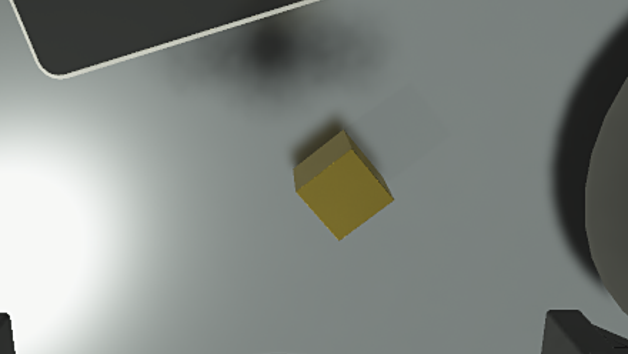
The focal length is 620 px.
> How far ahead of your fingertips is the block at pixel (x=341, y=186), counting only the way the gripper faces? [inches] Leave out the unit.
5.6
> What's the distance from the claw tips to the point at (x=181, y=309)? [inches] Leave out the unit.
8.0
> Q: lateral offset of the block at pixel (x=341, y=186) from the end effector's fingertips. [inches] Leave out the unit. Use signs: + is left.
-1.1
> How far ahead along the tool axis is the point at (x=327, y=104) from the TCP? [inches] Leave out the unit.
6.8
> Gripper aimed at the point at (x=327, y=104), within 0.5 inches? (yes/no)
no
